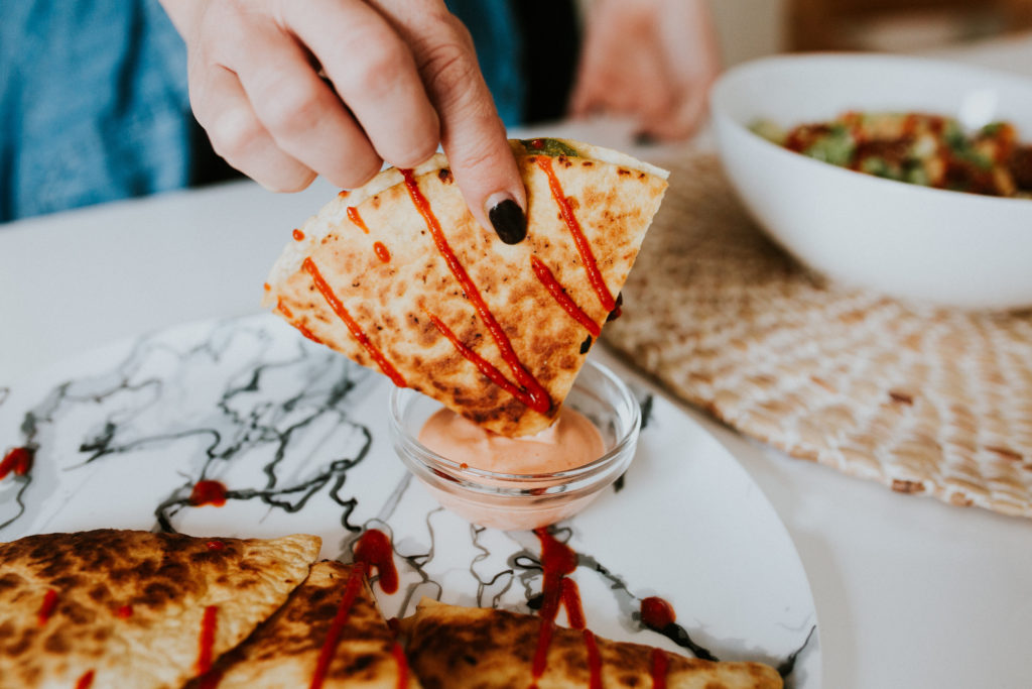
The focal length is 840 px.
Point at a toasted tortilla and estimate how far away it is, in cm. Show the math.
Location: (433, 295)
Endpoints: (278, 313), (641, 242)
Size in the image = sqrt((641 - 278)**2 + (313 - 242)**2) = 370 px
Physical size ~ 10.7 cm
Distance from the camera = focal length * physical size / size in the image = 840 * 10.7 / 370 = 24.3 cm
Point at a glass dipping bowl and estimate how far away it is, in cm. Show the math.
Location: (523, 488)
Endpoints: (414, 474), (637, 441)
Size in the image = sqrt((637 - 414)**2 + (474 - 441)**2) = 225 px
Physical size ~ 6.8 cm
Distance from the camera = focal length * physical size / size in the image = 840 * 6.8 / 225 = 25.4 cm
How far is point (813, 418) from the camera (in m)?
0.293
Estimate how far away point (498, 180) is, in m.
0.221
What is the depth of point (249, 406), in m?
0.302
